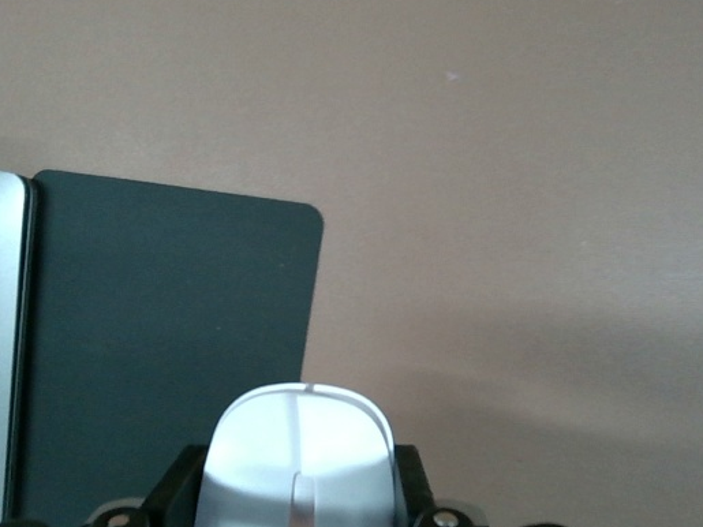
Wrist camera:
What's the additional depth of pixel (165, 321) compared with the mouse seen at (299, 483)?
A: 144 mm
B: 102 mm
A
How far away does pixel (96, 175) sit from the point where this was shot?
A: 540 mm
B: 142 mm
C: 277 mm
C
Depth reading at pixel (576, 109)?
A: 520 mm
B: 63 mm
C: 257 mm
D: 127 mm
C
